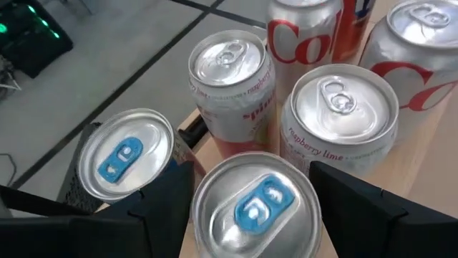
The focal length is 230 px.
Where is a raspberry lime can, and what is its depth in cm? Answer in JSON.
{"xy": [231, 67], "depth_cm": 15.6}
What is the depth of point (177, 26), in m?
2.019
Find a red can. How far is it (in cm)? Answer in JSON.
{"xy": [353, 24], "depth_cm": 24.9}
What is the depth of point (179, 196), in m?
0.083
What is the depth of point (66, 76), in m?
1.932
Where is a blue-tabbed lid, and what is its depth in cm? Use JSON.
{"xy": [262, 204], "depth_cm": 8.1}
